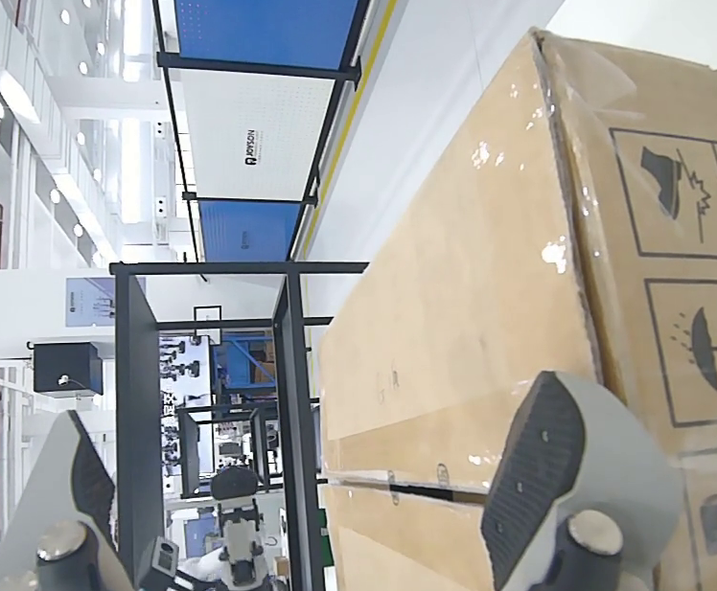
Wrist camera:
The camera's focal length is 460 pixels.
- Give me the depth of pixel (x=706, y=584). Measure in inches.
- roughly 3.8in
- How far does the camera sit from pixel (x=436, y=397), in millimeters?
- roughly 174mm
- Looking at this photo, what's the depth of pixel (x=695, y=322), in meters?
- roughly 0.114m
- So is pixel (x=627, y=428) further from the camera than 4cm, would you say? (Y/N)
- Y
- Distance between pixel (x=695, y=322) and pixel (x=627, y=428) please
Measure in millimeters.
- roughly 48mm
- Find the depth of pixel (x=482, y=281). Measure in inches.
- roughly 5.8in
